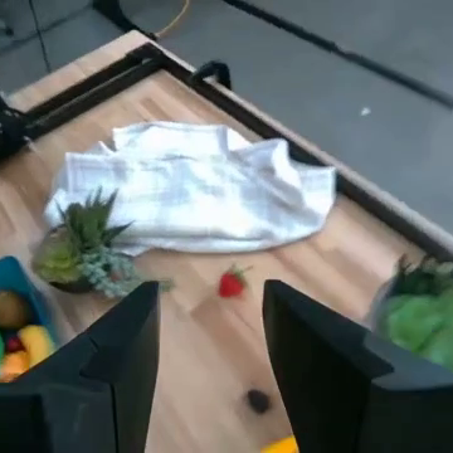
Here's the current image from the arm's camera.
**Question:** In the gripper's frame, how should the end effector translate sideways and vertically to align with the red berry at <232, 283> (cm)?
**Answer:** right by 5.5 cm, down by 18.7 cm

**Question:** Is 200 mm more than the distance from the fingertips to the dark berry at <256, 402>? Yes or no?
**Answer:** no

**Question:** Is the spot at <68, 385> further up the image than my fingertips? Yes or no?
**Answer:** no

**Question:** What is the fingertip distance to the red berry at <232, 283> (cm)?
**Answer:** 40.4 cm

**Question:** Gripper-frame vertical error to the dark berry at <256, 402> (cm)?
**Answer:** down by 27.8 cm

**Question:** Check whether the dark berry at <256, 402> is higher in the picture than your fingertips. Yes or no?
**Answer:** no

